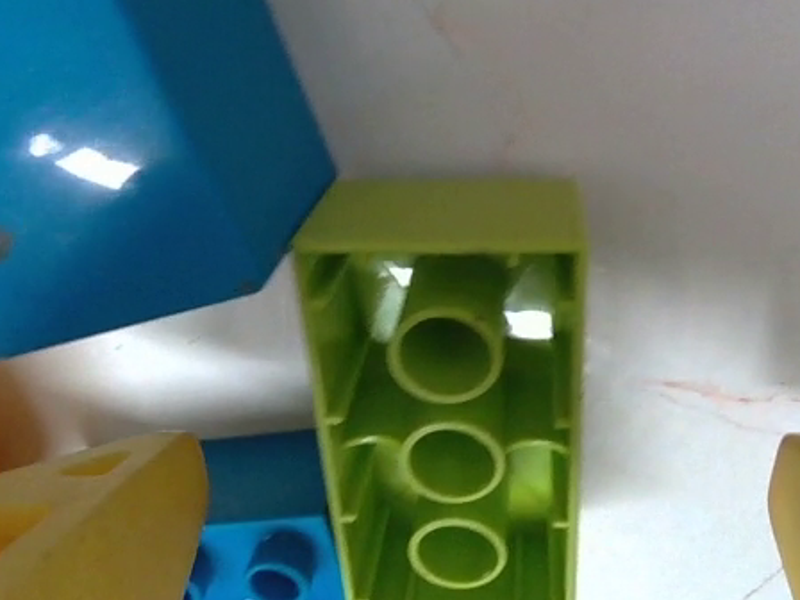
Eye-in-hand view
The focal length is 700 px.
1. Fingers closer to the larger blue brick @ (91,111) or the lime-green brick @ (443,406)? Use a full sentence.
Looking at the lime-green brick @ (443,406) and the larger blue brick @ (91,111), the one closer to the robot's fingers is the lime-green brick.
